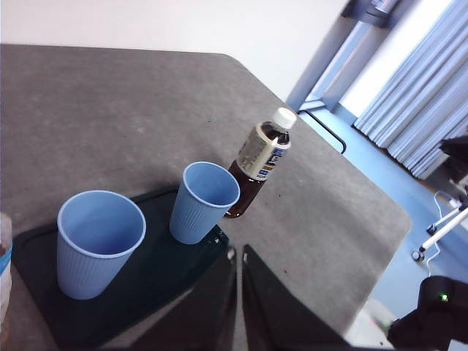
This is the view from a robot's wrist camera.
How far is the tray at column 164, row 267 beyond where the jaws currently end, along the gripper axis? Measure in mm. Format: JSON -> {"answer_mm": 280}
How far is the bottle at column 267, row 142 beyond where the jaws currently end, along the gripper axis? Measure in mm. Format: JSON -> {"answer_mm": 377}
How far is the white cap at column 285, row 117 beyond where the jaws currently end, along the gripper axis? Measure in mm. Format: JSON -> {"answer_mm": 387}
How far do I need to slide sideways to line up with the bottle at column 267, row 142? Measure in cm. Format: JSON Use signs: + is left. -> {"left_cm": -4.0}
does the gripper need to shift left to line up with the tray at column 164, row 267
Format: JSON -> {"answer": true}
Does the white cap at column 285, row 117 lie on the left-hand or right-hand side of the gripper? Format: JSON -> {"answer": "right"}
